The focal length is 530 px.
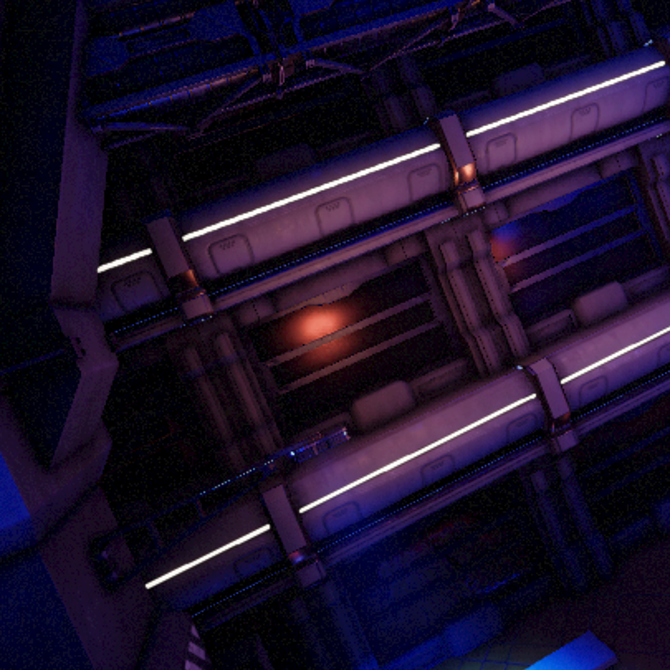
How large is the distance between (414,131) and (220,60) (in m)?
3.92

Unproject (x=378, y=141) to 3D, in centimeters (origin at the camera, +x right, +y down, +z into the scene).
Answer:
(76, -336, 899)

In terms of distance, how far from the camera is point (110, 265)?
8.14 metres

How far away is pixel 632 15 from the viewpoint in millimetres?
10195

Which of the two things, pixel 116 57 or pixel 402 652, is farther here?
pixel 402 652

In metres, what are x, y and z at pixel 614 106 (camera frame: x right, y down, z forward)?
(5.24, -4.28, 9.49)

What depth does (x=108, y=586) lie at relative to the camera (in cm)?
633

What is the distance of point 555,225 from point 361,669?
9.24 meters

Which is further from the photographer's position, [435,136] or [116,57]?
[435,136]

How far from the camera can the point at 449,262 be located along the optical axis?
9.70 meters

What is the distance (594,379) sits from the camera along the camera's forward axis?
9454 millimetres

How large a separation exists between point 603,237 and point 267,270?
7143 millimetres

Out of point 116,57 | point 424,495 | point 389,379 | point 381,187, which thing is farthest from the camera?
point 389,379

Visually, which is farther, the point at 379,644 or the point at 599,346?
the point at 379,644

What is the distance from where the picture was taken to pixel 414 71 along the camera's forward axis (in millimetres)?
9672

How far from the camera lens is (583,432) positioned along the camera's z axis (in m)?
9.83

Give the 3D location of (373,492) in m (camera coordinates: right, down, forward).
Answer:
(0.65, 2.58, 8.83)

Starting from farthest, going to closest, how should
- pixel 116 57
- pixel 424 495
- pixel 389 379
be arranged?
pixel 389 379, pixel 424 495, pixel 116 57

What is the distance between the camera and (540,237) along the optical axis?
1063 cm

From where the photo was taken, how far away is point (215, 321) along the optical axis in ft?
30.0

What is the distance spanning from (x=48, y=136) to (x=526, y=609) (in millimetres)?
11187

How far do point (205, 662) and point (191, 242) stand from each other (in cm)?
611

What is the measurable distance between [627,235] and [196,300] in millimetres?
8893
